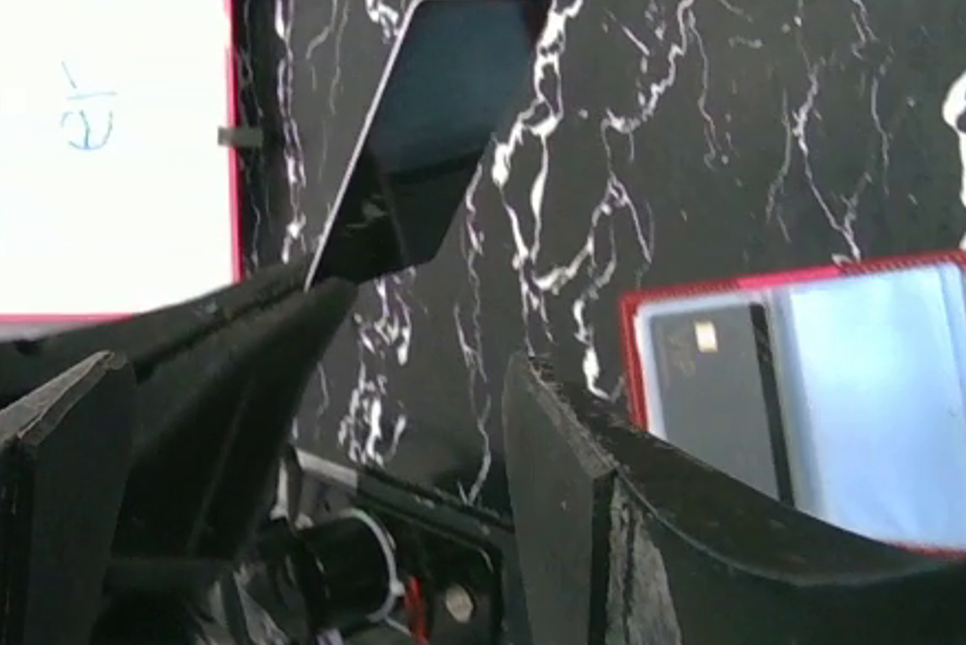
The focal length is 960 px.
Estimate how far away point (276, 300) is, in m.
0.238
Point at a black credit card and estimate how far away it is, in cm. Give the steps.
Pixel: (714, 353)
Endpoints: (662, 415), (778, 400)
Size in pixels = sqrt((778 - 662)**2 + (415 - 400)**2) = 117 px
Actual size ~ 5.0 cm
Distance from the camera = focal length * actual size / size in pixels = 960 * 5.0 / 117 = 41.0 cm
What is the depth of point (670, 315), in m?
0.401
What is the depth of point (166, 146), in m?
0.651
